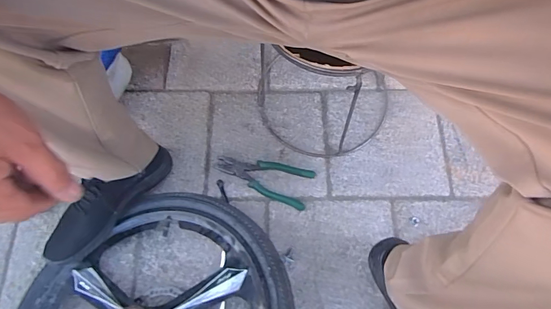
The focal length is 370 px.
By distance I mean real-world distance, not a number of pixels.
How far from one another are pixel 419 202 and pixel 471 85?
1.460 ft

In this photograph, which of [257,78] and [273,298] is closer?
[273,298]

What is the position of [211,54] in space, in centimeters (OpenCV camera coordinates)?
(-15.0, -23.4, 87.4)

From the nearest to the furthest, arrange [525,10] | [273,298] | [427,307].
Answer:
1. [525,10]
2. [427,307]
3. [273,298]

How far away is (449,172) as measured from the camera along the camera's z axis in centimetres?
77.0

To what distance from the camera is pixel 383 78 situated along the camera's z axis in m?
0.821

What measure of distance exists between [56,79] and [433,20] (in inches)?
16.39

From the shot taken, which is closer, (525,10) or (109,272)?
(525,10)

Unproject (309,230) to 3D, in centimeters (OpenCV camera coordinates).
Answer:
(6.7, 14.9, 73.1)

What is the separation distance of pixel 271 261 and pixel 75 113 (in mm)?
361

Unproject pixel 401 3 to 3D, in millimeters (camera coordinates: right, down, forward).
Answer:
(124, -150, 369)

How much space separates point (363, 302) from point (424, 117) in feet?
1.340

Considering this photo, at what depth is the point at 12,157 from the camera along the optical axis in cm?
27.9

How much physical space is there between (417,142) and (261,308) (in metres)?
0.468

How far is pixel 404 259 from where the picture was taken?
578mm

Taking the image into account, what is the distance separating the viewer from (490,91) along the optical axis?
33.9 centimetres

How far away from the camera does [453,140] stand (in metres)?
0.792

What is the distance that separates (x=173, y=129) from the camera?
803mm

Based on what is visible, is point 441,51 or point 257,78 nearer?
point 441,51

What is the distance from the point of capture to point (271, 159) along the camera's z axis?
78.4 cm

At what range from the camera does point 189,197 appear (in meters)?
0.695

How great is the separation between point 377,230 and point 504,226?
0.374m

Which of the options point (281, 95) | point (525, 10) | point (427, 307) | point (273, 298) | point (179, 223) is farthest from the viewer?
point (281, 95)
